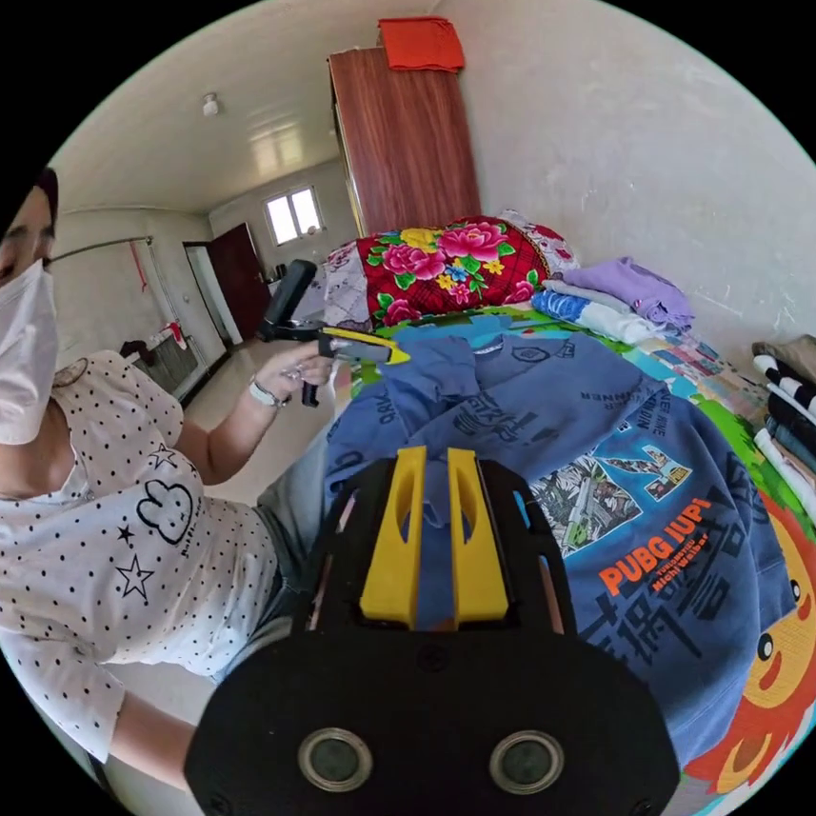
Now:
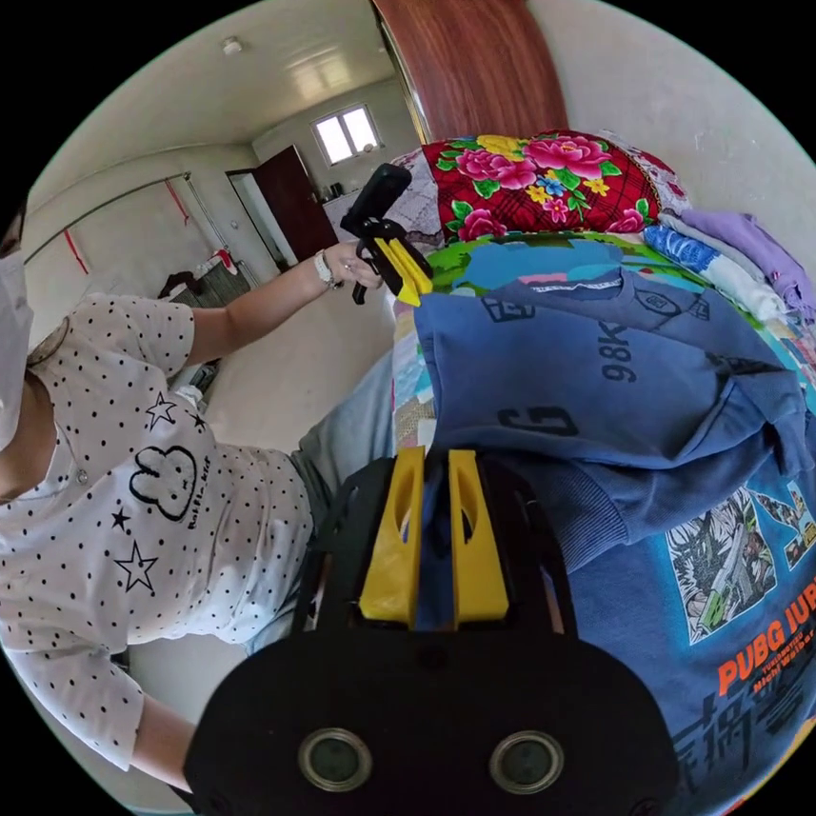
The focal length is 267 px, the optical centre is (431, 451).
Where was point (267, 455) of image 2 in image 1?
[235, 506]
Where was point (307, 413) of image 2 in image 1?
[257, 486]
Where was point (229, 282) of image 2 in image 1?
[178, 356]
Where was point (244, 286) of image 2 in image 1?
[192, 361]
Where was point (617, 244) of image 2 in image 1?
[509, 313]
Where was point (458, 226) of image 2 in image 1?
[382, 314]
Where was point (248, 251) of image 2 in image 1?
[197, 327]
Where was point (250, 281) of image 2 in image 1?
[198, 357]
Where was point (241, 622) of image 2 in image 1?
[217, 648]
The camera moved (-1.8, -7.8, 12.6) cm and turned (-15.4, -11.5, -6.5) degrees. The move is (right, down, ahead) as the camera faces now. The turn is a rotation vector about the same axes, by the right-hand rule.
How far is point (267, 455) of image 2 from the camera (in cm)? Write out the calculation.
Match in image 1: (235, 506)
Lens distortion: too large to triangulate
Estimated depth ≈ 46.3 cm
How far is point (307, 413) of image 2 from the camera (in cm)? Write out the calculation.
Match in image 1: (257, 486)
Lens distortion: too large to triangulate
Estimated depth ≈ 151.1 cm
